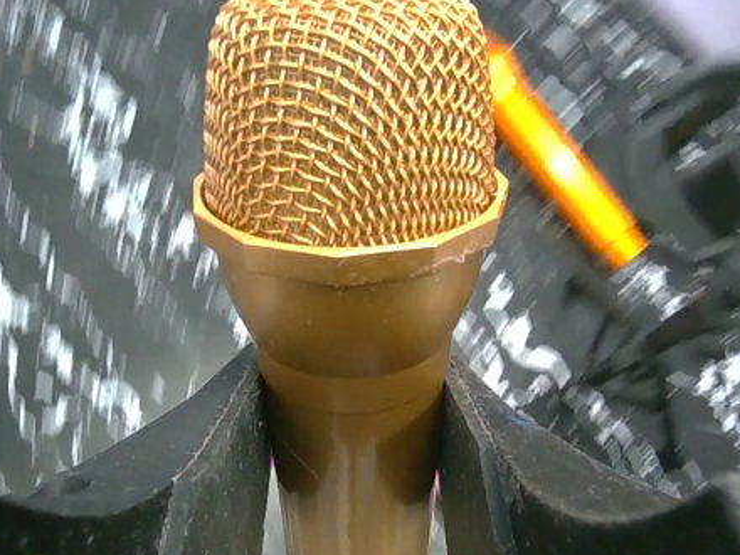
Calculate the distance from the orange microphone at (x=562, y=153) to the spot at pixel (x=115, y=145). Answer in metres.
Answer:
About 0.358 m.
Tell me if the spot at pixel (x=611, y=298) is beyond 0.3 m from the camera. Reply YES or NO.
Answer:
YES.
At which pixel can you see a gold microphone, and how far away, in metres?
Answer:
(x=348, y=111), 0.090 m
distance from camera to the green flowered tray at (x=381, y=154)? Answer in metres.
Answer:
I can't answer that: there isn't a green flowered tray in the photo.
